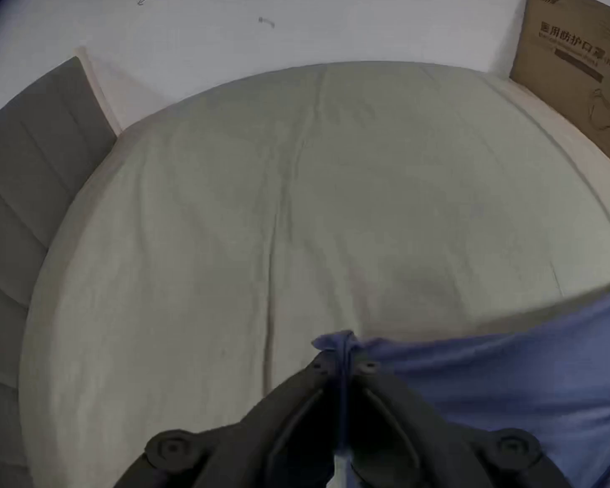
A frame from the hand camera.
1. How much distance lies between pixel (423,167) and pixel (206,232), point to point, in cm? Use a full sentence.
Going straight from pixel (423,167) to pixel (206,232) covers 25.1 centimeters.
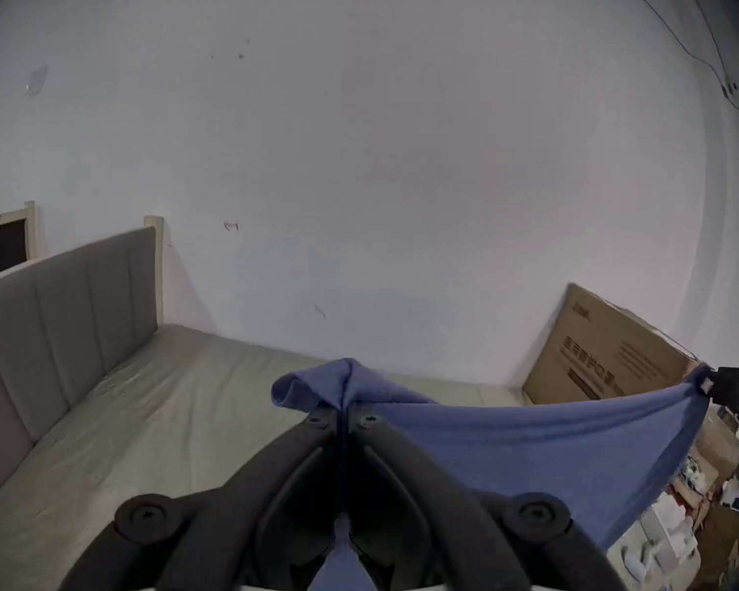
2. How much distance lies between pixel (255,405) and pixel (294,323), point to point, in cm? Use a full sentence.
Going straight from pixel (255,405) to pixel (294,323) covers 32.2 centimeters.
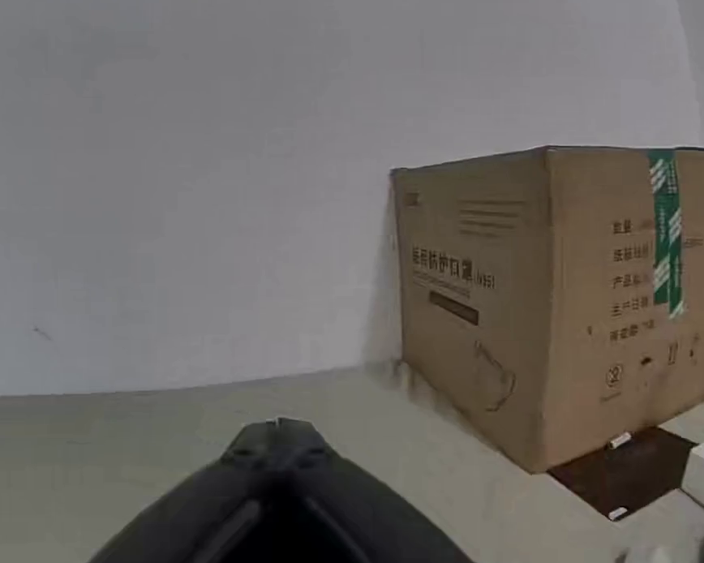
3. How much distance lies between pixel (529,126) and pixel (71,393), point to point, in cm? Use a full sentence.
Going straight from pixel (529,126) to pixel (71,393) covers 146.5 centimeters.
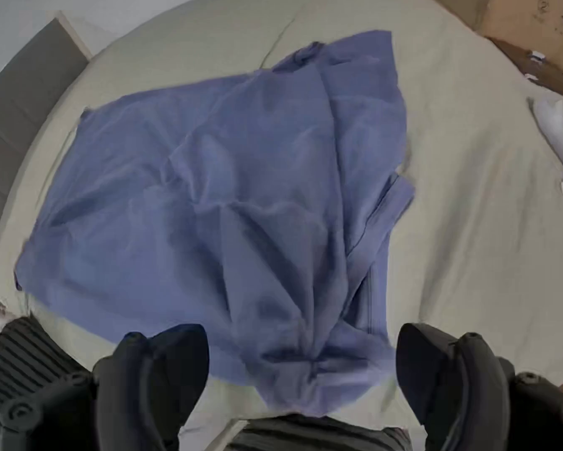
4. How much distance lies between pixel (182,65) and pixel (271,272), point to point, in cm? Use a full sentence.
Going straight from pixel (182,65) to pixel (271,272) covers 41.0 centimeters.
